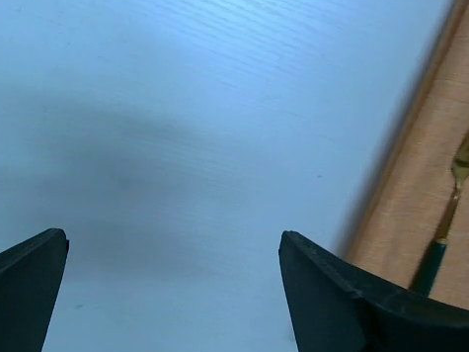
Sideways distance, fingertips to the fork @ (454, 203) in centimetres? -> right: 22.3 centimetres
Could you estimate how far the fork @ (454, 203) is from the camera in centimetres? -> 31.0 centimetres
